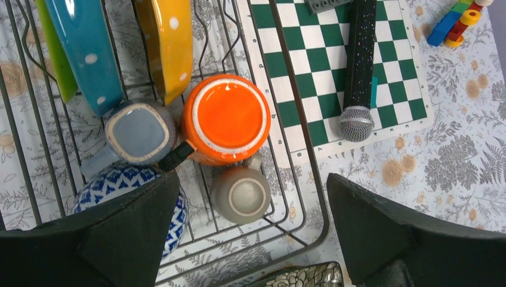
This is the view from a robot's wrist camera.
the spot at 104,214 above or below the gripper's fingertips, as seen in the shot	below
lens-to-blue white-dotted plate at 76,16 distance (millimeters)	142
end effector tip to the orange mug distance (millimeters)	100
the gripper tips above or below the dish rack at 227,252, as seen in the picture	above
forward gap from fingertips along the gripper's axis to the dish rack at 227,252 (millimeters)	27
